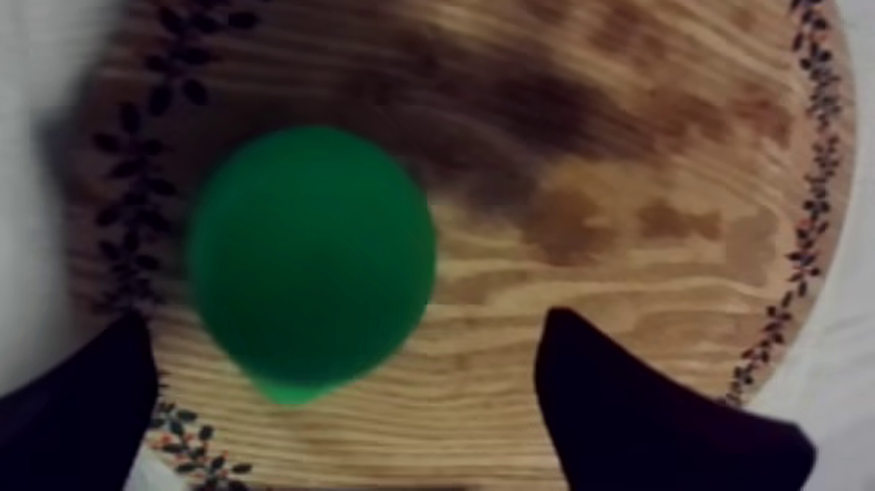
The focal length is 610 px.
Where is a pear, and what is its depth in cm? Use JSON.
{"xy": [313, 255], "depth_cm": 12.9}
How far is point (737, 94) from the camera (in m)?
0.184
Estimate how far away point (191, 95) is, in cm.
15.4
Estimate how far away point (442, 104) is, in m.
0.172
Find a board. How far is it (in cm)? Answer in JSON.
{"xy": [610, 111], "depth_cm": 18.1}
